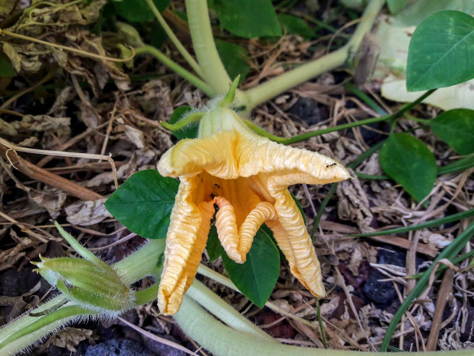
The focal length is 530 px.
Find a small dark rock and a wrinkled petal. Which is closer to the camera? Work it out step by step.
Small dark rock: at (383, 288), depth: about 33.7 cm
Wrinkled petal: at (183, 247), depth: about 24.6 cm
Comparison: 24.6 < 33.7
Answer: wrinkled petal
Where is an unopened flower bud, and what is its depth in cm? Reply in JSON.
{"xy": [87, 283], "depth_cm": 25.5}
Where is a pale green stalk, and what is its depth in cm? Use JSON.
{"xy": [232, 286], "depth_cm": 32.0}
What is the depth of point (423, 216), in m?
0.356
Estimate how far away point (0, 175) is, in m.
0.330
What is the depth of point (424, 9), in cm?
42.1
